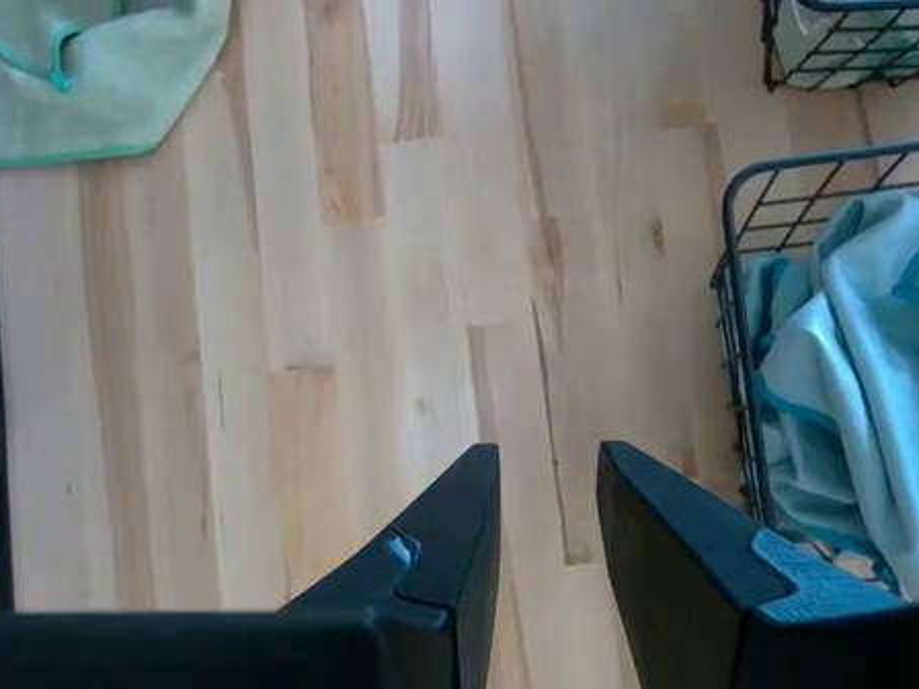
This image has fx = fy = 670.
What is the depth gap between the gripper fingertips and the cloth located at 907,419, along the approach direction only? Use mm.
166 mm or so.

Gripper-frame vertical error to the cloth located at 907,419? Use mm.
The gripper should go 66 mm down.

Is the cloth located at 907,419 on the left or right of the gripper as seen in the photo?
Easy: right.

